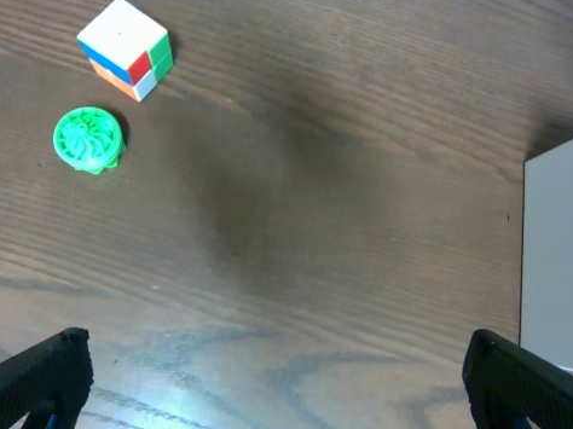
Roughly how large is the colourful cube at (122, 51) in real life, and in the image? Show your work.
Physical span ≈ 6.4 cm
Opposite edges: (102, 76), (151, 19)
Span in the image = √((151 - 102)² + (76 - 19)²) = 75 px
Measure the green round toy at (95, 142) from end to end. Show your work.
Physical span ≈ 5.4 cm
Opposite edges: (58, 122), (118, 155)
Span in the image = √((118 - 58)² + (155 - 122)²) = 68 px
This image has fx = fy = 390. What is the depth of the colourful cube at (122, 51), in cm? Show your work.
Depth = focal length · physical span / span in the image = 390 · 6.4 / 75 = 33.3 cm
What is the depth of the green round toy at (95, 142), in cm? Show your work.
Depth = focal length · physical span / span in the image = 390 · 5.4 / 68 = 31.0 cm
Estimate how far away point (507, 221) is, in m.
0.365
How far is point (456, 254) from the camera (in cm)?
35.2
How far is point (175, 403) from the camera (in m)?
0.299
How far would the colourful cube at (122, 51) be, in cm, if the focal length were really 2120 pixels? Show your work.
Depth = focal length · physical span / span in the image = 2120 · 6.4 / 75 = 180.9 cm
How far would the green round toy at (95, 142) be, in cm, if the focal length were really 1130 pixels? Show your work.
Depth = focal length · physical span / span in the image = 1130 · 5.4 / 68 = 89.7 cm
